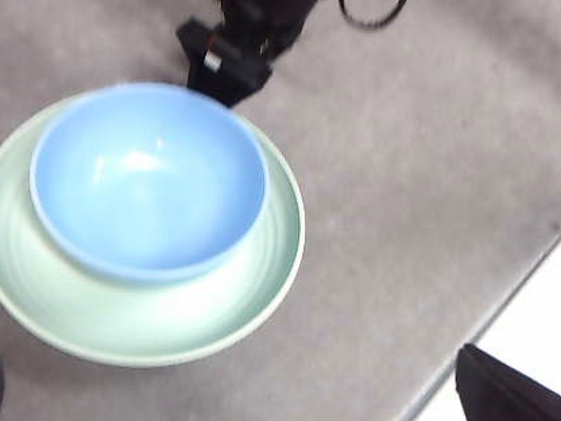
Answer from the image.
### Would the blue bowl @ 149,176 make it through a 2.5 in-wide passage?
No

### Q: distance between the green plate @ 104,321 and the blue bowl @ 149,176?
4.5 in

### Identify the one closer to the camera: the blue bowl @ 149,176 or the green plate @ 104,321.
Closer: the green plate

